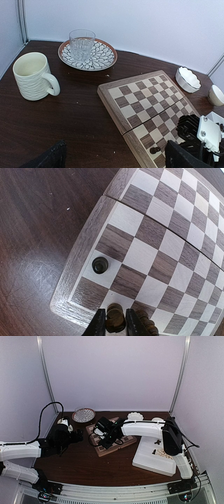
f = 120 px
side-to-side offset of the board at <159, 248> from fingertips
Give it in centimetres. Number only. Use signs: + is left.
-4.8
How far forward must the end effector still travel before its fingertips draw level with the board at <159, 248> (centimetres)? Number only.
5.2
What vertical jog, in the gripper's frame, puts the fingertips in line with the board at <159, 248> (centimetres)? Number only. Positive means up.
+4.0
